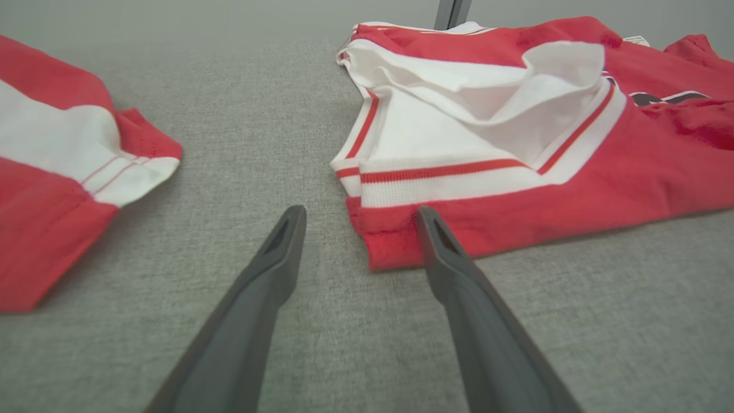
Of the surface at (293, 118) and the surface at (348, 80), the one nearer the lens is the surface at (293, 118).
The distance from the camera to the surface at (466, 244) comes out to 11.4 cm.
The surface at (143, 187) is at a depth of 11.3 cm.
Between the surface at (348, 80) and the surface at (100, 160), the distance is 15.0 cm.
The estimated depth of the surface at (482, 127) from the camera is 12.5 cm.
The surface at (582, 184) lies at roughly 12.7 cm from the camera.
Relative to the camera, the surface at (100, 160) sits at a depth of 10.8 cm.
